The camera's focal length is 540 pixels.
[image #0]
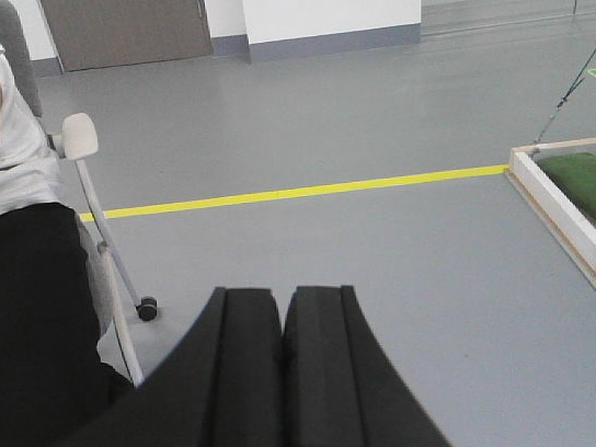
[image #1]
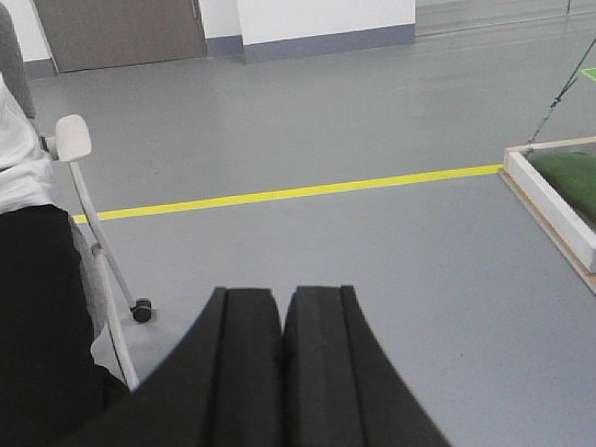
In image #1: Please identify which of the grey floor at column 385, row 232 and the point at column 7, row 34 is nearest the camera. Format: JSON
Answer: {"value": "point at column 7, row 34"}
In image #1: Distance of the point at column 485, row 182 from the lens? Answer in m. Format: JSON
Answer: {"value_m": 1.8}
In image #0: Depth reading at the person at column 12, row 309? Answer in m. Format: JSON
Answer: {"value_m": 0.7}
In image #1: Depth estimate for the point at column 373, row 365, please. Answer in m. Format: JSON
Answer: {"value_m": 0.1}
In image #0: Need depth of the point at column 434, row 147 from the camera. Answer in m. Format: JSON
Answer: {"value_m": 2.0}
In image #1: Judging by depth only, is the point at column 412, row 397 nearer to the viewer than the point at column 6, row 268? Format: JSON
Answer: {"value": true}
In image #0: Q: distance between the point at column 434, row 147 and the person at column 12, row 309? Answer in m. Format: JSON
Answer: {"value_m": 1.6}
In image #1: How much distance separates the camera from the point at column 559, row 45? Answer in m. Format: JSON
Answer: {"value_m": 2.7}
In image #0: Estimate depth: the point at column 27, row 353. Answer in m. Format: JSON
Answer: {"value_m": 0.7}
